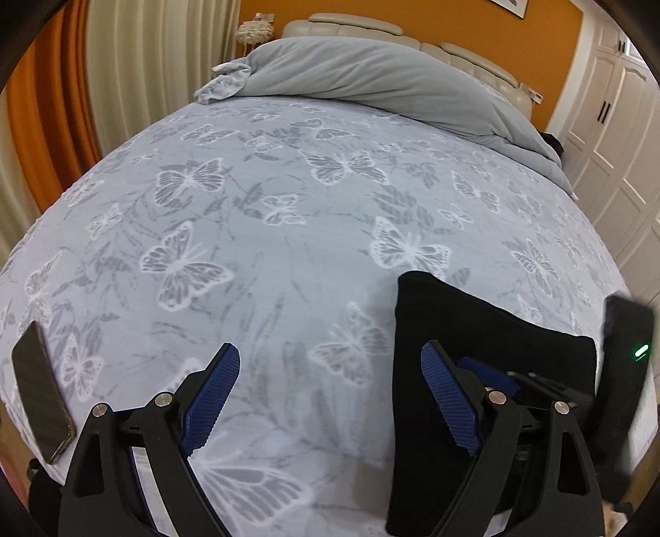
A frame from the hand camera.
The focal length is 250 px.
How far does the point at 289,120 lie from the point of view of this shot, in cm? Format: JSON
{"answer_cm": 53.2}
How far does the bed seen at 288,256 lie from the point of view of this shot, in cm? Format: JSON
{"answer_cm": 26.4}
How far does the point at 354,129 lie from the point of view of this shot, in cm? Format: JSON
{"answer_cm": 54.8}
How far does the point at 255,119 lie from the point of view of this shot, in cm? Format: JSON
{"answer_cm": 51.8}
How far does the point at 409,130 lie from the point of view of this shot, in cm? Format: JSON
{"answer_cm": 64.2}
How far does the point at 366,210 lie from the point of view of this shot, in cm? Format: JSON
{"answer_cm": 33.7}
